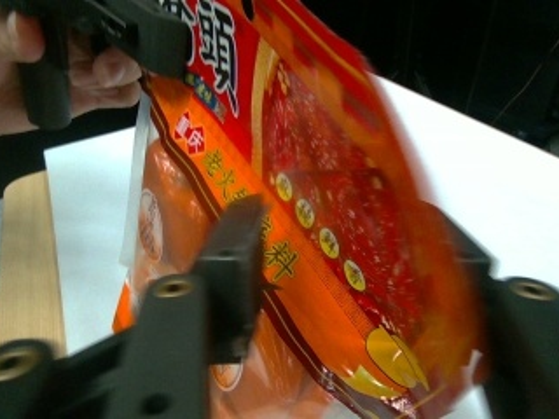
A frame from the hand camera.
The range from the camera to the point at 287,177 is 5in.
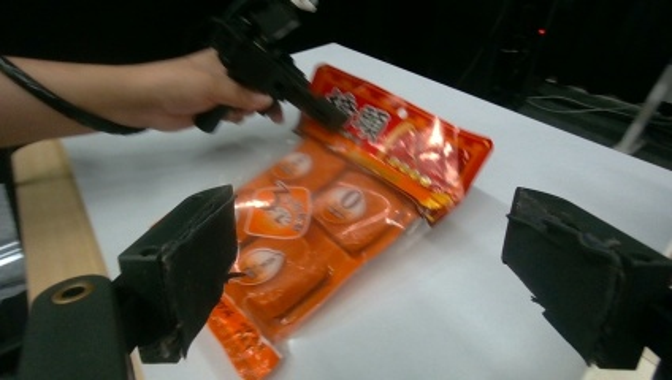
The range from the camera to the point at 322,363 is 9in.
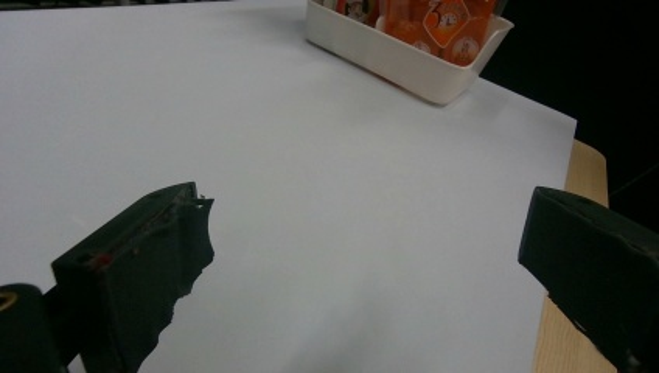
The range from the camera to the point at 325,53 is 17in.
